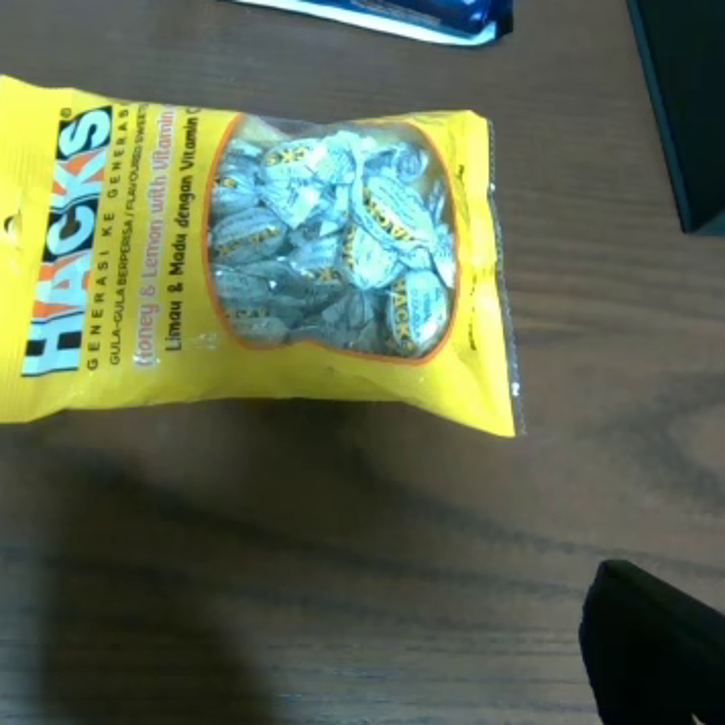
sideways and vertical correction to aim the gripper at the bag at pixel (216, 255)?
Left: 1.5 cm and up: 1.6 cm

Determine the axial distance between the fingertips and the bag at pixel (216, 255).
10.9 cm

